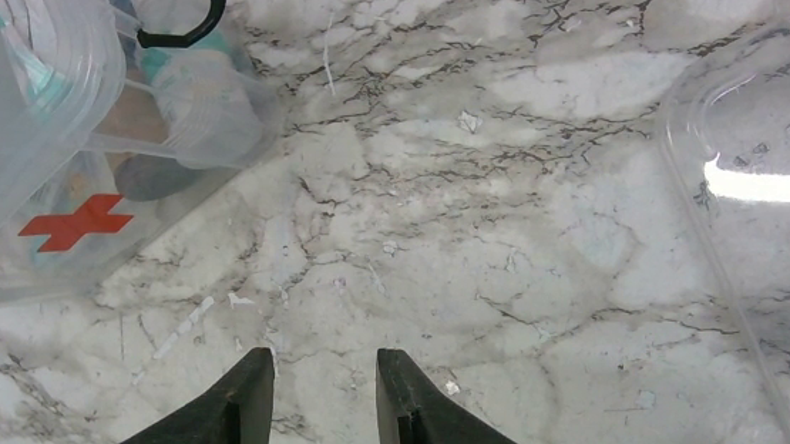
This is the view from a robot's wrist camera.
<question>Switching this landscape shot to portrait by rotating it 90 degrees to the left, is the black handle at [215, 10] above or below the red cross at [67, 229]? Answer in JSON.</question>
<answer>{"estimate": "above"}</answer>
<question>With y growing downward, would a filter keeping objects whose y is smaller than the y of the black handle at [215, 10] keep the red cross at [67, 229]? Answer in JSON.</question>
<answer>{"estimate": "no"}</answer>
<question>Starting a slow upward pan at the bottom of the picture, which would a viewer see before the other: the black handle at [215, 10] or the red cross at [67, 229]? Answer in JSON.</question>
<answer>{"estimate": "the red cross"}</answer>
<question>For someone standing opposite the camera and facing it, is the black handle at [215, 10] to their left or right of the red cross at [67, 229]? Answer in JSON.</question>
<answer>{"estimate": "left"}</answer>
